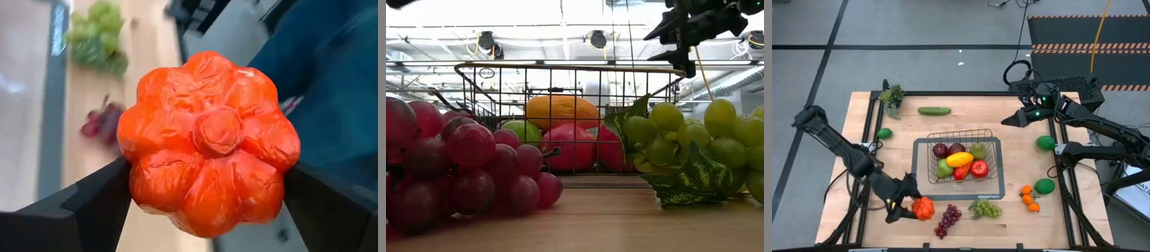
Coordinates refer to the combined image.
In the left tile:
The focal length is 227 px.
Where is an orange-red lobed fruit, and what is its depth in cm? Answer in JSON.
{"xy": [208, 140], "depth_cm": 8.1}
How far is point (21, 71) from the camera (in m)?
0.284
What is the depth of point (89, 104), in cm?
30.8
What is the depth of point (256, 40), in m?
2.211
